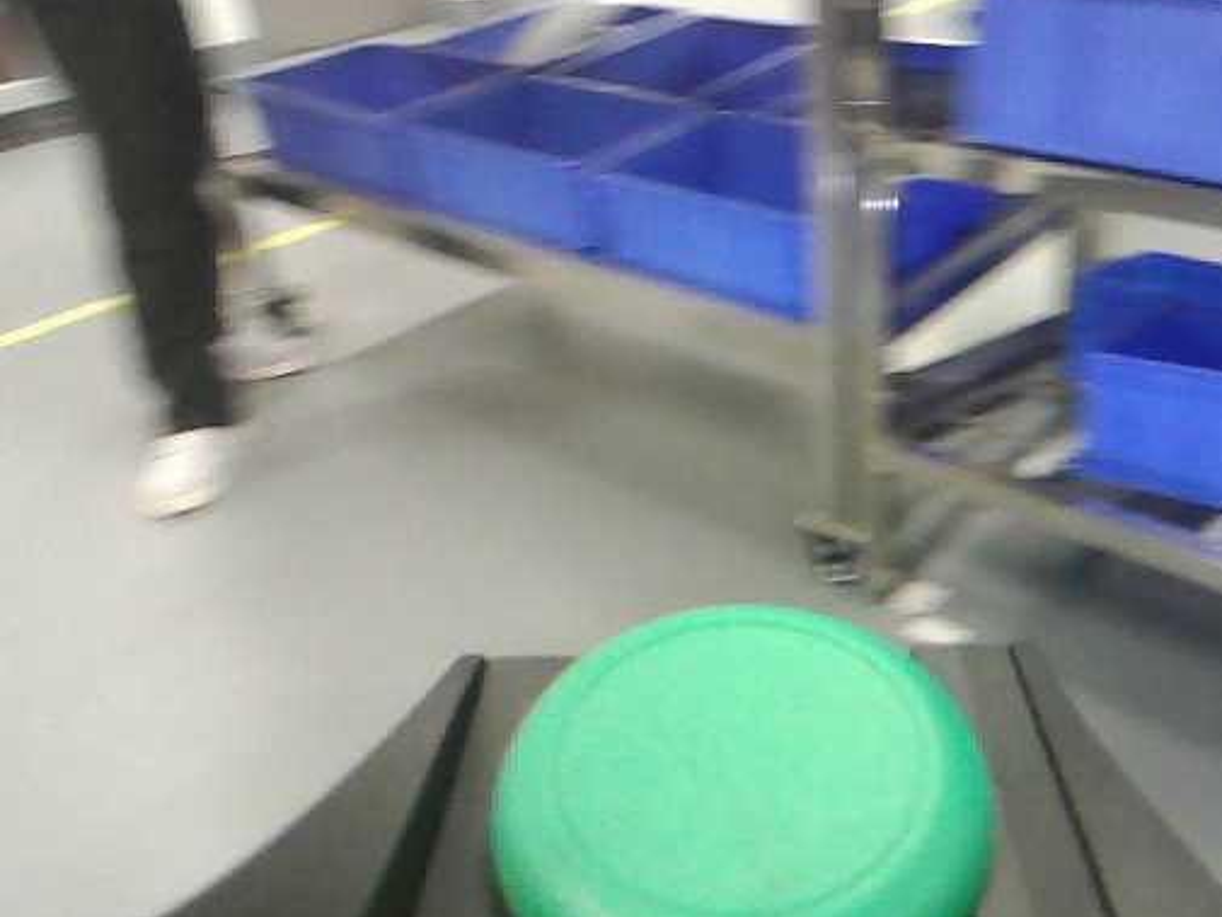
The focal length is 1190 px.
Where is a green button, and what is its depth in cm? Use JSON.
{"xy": [744, 806], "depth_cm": 8.9}
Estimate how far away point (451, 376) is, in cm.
230.8
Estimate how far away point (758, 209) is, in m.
1.550
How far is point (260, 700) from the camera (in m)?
1.572
